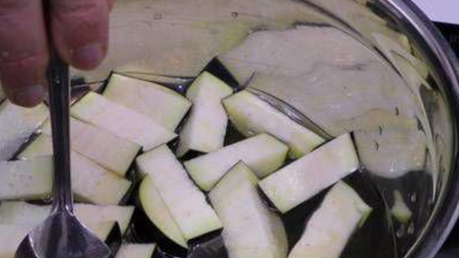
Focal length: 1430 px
(1) Tell me the distance from the viewpoint to the spoon handle at (61,133).
[1] 11.3 inches
[2] 20.0 inches
Solution: [2] 20.0 inches
